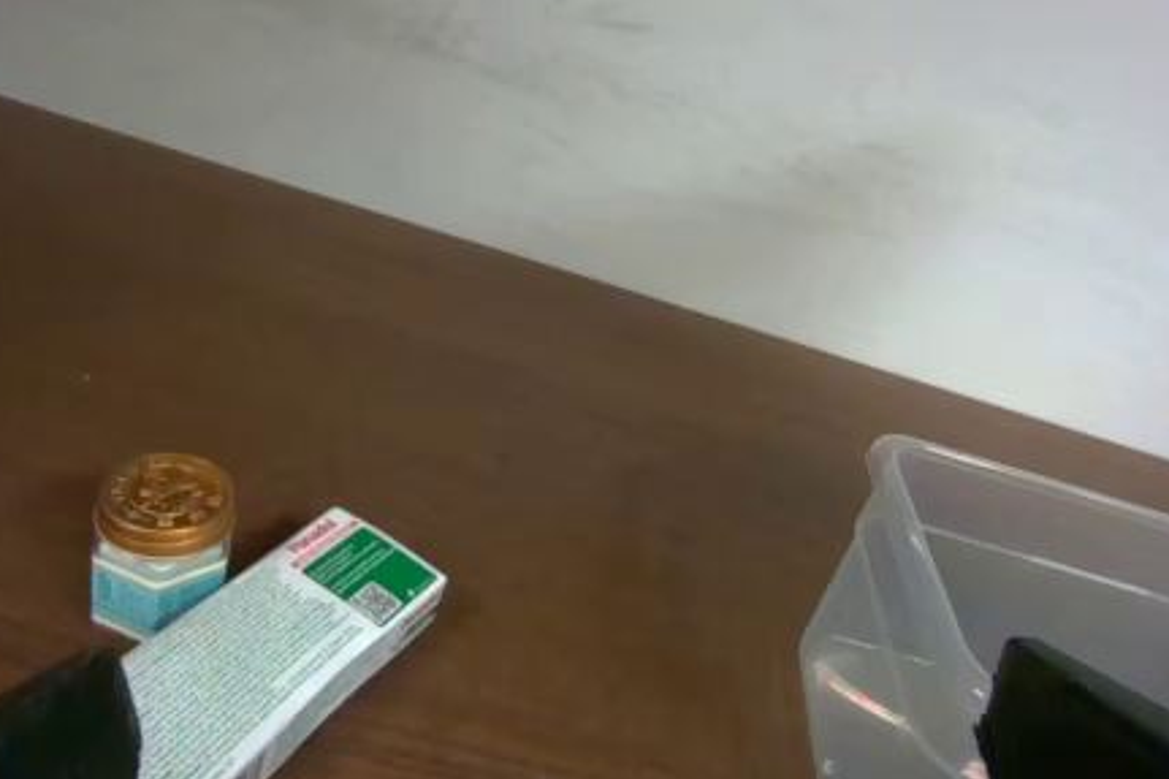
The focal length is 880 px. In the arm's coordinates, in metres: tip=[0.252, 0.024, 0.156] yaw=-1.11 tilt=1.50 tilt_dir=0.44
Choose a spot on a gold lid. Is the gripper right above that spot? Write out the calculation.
Gold lid: pixel (166, 500)
Going straight down, the gripper lands: below the picture
Error right in the picture: about -0.092 m
Error up in the picture: about 0.145 m
Picture right, in the arm's axes = (cos(yaw), sin(yaw)) = (cos(-1.11), sin(-1.11)) = (0.445, -0.896)
Picture up, in the arm's axes = (-sin(yaw), cos(yaw)) = (0.896, 0.445)
Move = error right * picture right + error up * picture up = -0.092 * (0.445, -0.896) + 0.145 * (0.896, 0.445) = (0.089, 0.147) m
Goal = tip + move = (0.252, 0.024) + (0.089, 0.147) = (0.341, 0.171) m
Length of the move = sqrt(0.089^2 + 0.147^2) = 0.172 m
Lined up (within 0.02 m)? 0.172 >= 0.02, so no
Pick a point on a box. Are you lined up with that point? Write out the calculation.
Box: pixel (245, 674)
Going straight down, the gripper lands: below the picture
Error right in the picture: about -0.054 m
Error up in the picture: about 0.106 m
Picture right, in the arm's axes = (cos(yaw), sin(yaw)) = (cos(-1.11), sin(-1.11)) = (0.445, -0.896)
Picture up, in the arm's axes = (-sin(yaw), cos(yaw)) = (0.896, 0.445)
Move = error right * picture right + error up * picture up = -0.054 * (0.445, -0.896) + 0.106 * (0.896, 0.445) = (0.071, 0.096) m
Goal = tip + move = (0.252, 0.024) + (0.071, 0.096) = (0.323, 0.120) m
Length of the move = sqrt(0.071^2 + 0.096^2) = 0.119 m
Lined up (within 0.02 m)? 0.119 >= 0.02, so no
